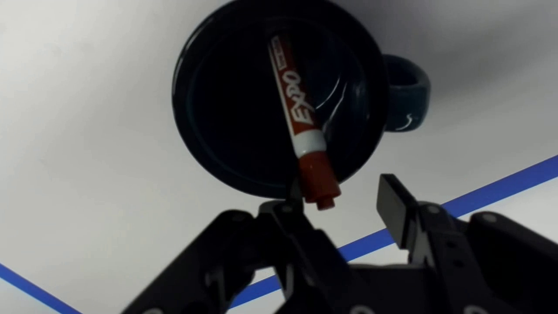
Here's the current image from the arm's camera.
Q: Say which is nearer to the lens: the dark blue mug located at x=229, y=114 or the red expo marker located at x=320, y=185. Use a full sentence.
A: Between the red expo marker located at x=320, y=185 and the dark blue mug located at x=229, y=114, the nearer to the camera turns out to be the red expo marker.
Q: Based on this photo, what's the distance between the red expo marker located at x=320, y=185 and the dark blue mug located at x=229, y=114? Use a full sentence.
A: The distance separating the red expo marker located at x=320, y=185 and the dark blue mug located at x=229, y=114 is roughly 72 mm.
